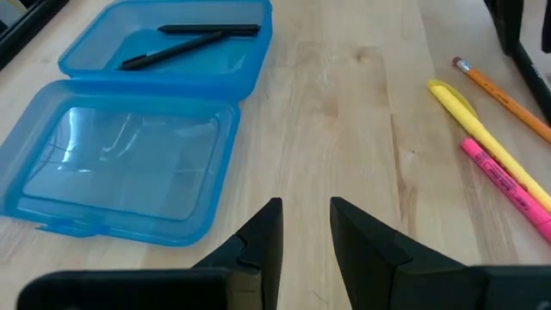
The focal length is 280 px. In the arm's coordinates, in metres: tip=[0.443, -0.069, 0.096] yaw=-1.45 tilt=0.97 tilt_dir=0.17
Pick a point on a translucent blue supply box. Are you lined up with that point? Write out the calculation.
Translucent blue supply box: at (129, 164)
Where the gripper would land if lowered vertically: (303, 268)
Offset right in the image ≈ -0.152 m
Offset up in the image ≈ 0.093 m
Image right, in the arm's axes = (cos(yaw), sin(yaw)) = (cos(-1.45), sin(-1.45)) = (0.121, -0.993)
Image up, in the arm's axes = (-sin(yaw), cos(yaw)) = (0.993, 0.121)
Move = offset right · image right + offset up · image up = -0.152 · (0.121, -0.993) + 0.093 · (0.993, 0.121) = (0.074, 0.162) m
Target = tip + move = (0.443, -0.069) + (0.074, 0.162) = (0.517, 0.093) m
Length of the move = √(0.074² + 0.162²) = 0.178 m
Lined up (within 0.02 m)? 0.178 ≥ 0.02, so no
